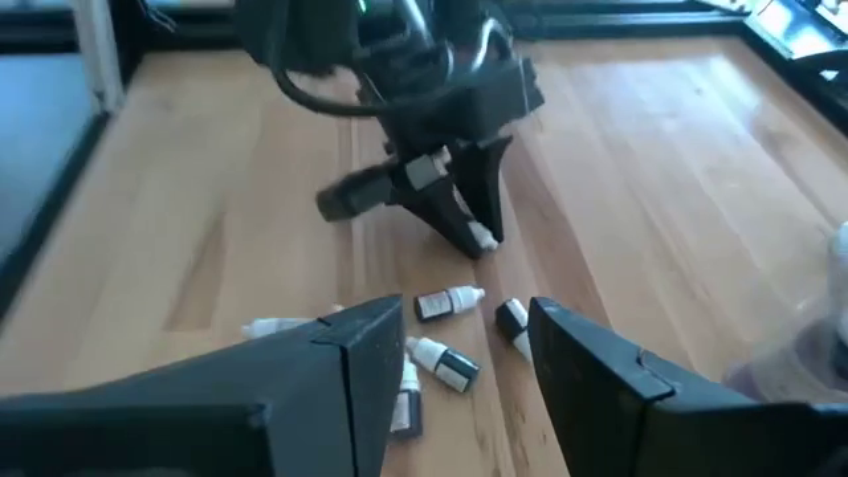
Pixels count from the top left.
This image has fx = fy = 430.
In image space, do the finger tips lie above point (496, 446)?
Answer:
yes
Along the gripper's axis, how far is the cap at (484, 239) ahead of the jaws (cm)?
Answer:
20.9
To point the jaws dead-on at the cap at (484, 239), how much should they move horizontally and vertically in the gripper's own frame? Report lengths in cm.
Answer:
2.9 to the right / 5.7 down
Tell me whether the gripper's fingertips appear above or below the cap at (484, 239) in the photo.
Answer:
below
